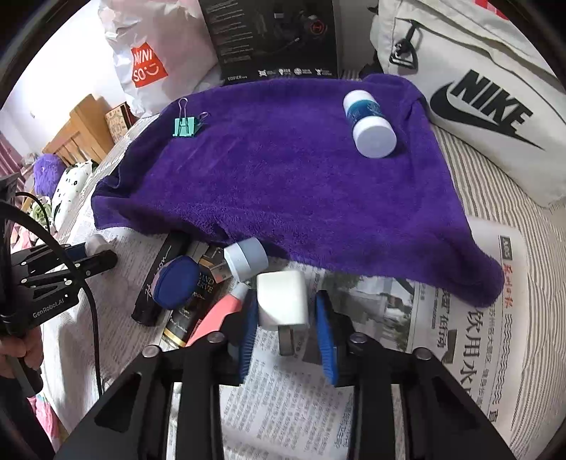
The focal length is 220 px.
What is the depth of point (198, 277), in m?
0.13
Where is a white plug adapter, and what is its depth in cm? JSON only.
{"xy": [282, 301], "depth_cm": 10.4}
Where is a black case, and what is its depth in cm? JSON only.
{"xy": [145, 305], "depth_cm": 12.9}
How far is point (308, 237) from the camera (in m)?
0.11
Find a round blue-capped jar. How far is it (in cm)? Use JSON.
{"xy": [176, 283], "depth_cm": 11.6}
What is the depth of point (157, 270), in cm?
14.2
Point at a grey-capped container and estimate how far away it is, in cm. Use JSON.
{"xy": [247, 260], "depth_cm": 12.4}
